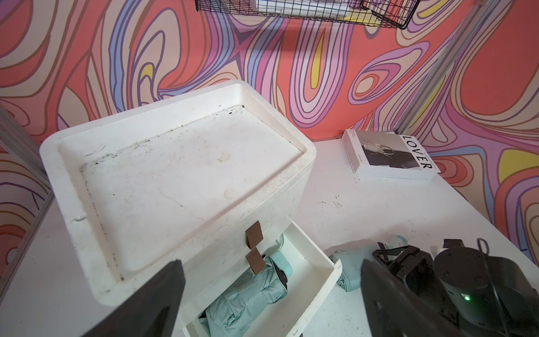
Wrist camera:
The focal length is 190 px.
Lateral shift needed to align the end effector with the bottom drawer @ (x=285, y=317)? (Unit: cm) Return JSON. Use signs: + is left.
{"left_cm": -2.6}

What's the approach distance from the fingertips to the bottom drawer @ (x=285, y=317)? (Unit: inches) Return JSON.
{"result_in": 4.9}

